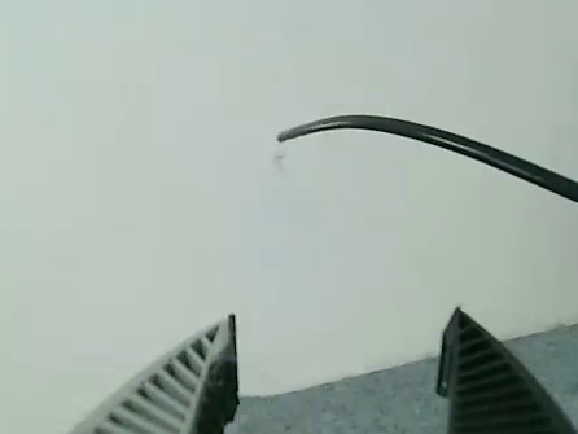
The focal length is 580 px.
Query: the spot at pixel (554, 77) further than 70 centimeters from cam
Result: no
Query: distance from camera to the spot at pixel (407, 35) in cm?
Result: 47.0
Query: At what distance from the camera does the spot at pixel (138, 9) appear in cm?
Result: 45.7
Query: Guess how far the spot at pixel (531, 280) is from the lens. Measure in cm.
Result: 53.7
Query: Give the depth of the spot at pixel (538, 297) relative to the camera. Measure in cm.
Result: 54.2
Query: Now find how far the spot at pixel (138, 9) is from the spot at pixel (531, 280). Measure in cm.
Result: 41.3
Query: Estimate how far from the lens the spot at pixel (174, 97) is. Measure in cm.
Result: 47.8
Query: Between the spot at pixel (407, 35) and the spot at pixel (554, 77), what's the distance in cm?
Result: 12.8
